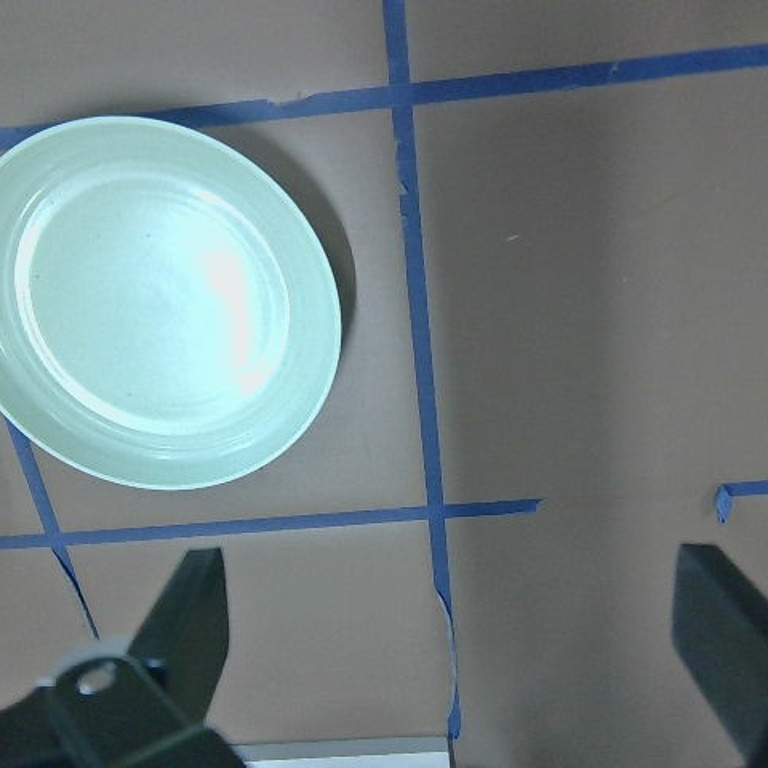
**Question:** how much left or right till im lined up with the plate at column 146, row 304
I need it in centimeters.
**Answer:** Left 14.7 cm

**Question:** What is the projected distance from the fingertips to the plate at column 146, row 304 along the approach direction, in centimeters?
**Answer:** 23.9 cm

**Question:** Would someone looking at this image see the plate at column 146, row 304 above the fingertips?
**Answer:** Yes

